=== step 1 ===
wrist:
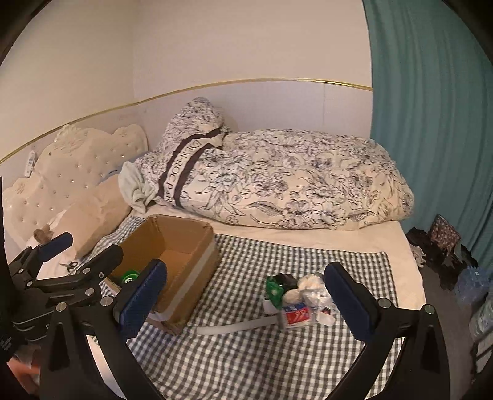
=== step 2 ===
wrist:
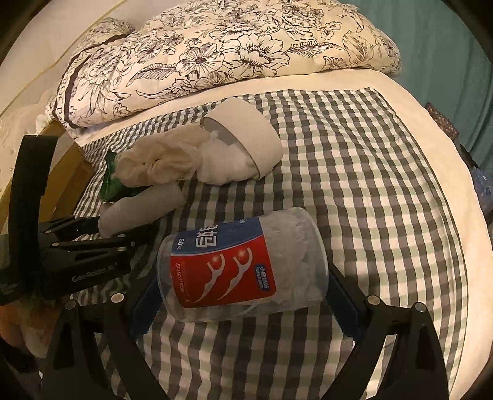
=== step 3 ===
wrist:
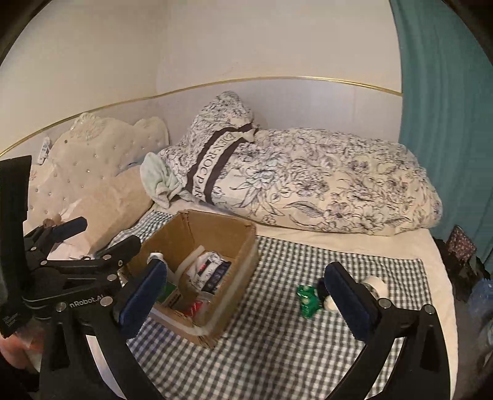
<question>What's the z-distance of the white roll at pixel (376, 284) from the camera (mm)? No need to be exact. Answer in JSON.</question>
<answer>{"answer_mm": 328}</answer>
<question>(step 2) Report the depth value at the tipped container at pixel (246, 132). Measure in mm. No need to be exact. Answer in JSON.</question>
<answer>{"answer_mm": 138}</answer>
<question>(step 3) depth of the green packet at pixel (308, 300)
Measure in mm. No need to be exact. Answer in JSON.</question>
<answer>{"answer_mm": 372}</answer>
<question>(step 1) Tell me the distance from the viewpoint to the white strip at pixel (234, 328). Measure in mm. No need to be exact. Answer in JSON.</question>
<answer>{"answer_mm": 376}</answer>
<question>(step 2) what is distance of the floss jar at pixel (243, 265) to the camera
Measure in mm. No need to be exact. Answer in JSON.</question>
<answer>{"answer_mm": 90}</answer>
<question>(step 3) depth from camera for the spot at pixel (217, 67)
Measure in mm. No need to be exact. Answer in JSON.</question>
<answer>{"answer_mm": 1172}</answer>
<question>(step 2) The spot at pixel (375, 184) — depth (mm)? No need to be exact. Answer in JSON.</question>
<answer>{"answer_mm": 151}</answer>
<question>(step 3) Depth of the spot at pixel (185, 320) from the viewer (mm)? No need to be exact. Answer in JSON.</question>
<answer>{"answer_mm": 239}</answer>
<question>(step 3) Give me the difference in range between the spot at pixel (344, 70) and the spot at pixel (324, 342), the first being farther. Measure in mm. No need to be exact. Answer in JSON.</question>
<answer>{"answer_mm": 538}</answer>
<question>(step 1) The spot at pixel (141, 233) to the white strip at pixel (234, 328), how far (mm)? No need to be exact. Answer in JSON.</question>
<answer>{"answer_mm": 377}</answer>
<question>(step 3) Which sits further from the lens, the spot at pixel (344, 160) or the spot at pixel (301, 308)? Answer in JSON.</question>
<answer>{"answer": "spot at pixel (344, 160)"}</answer>
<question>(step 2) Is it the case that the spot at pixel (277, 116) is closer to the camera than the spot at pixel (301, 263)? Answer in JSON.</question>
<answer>{"answer": false}</answer>
